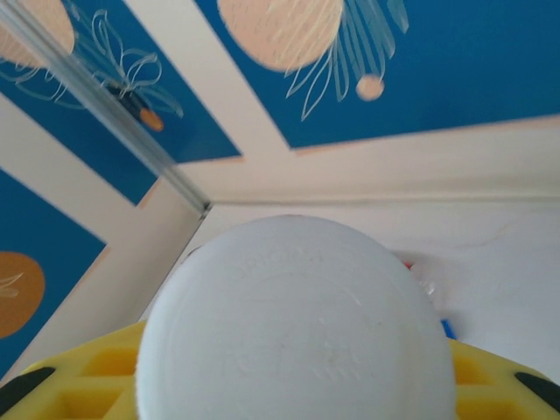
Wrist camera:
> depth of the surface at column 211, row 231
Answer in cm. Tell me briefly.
Looks like 82.7cm.
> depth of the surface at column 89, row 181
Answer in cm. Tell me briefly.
Looks like 74.5cm.
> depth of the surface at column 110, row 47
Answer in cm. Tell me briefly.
Looks like 61.7cm.
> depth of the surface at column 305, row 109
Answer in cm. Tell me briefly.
Looks like 53.7cm.
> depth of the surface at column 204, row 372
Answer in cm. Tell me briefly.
Looks like 4.8cm.
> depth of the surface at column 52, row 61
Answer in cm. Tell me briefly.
Looks like 68.0cm.
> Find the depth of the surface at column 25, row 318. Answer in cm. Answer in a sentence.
The depth is 65.6cm.
